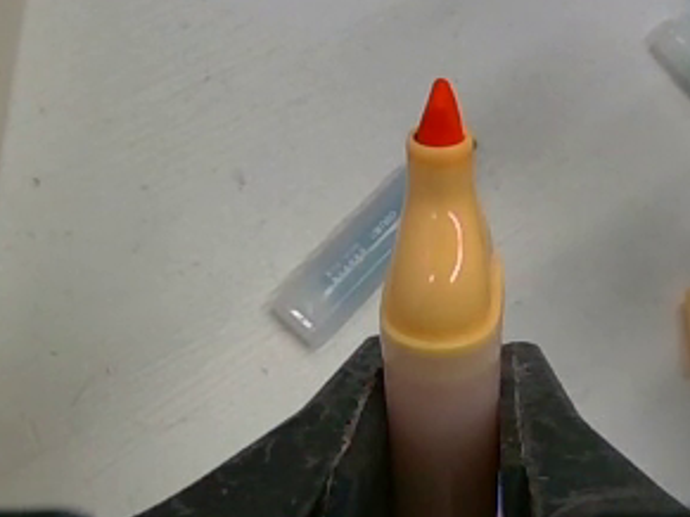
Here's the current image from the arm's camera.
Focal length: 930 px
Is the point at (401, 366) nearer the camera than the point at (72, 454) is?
Yep
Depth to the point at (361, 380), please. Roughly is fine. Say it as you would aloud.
Twelve centimetres
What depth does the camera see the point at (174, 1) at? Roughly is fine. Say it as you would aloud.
Thirty-seven centimetres
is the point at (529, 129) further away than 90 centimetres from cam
Nope
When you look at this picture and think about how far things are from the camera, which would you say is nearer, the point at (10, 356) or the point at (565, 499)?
The point at (565, 499)
